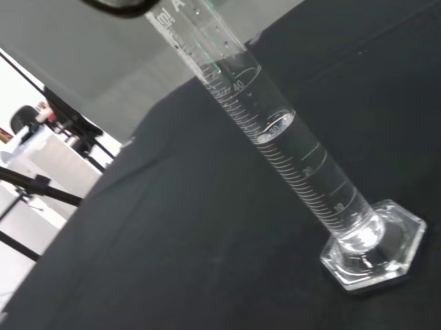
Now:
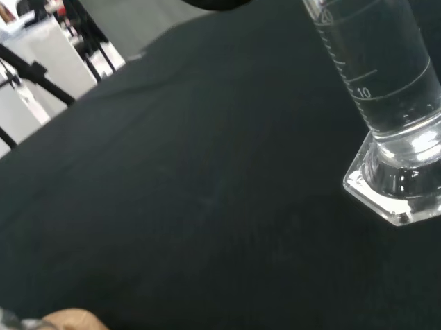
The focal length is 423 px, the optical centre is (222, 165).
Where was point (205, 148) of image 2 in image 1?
[206, 211]
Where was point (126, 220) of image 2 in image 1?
[151, 299]
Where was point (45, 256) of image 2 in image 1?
out of view
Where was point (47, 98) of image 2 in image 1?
[58, 202]
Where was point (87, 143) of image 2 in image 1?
[101, 236]
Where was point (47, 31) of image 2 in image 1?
[43, 140]
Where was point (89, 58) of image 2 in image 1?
[89, 154]
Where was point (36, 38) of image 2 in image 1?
[35, 149]
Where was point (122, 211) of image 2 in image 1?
[145, 291]
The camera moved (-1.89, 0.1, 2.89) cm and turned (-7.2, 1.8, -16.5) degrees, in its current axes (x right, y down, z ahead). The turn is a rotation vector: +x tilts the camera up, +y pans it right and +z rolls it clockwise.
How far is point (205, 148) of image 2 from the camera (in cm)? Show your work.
In image 1: (206, 211)
Lens distortion: small
Without the rotation = (206, 211) rotated by (7.2, -1.8, 16.5) degrees = (188, 150)
Shift in x = 188 - 205 = -17 px
Pixels from centre = 188 - 222 = -34 px
Depth = (focal length * move right - pixels from centre * move ahead) / shift = (423 * (-1.89) - (-34) * 2.89) / (-17) = (-799.47 - (-98.26)) / (-17) = -701.21 / (-17) = 41.2 cm
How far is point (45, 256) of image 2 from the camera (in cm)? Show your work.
In image 1: out of view, so can't triangulate
Depth by eye: about 36.8 cm
